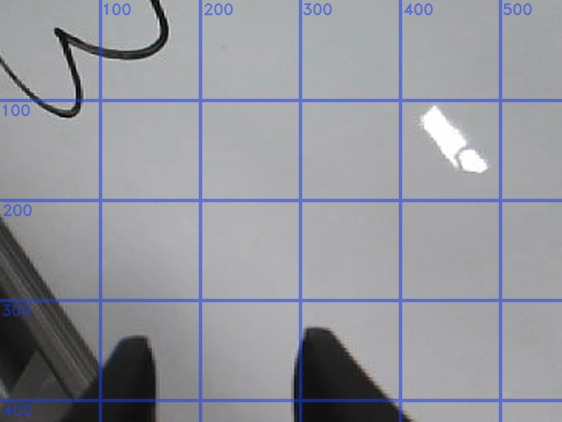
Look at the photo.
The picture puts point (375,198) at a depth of 28.4 cm.
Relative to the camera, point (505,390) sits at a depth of 27.9 cm.
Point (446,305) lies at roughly 28.1 cm from the camera.
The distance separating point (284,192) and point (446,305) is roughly 7.3 cm.
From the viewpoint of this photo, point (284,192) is 29.6 cm away.
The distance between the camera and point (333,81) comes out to 28.2 cm.
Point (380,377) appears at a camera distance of 29.4 cm.
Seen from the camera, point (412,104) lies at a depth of 27.4 cm.
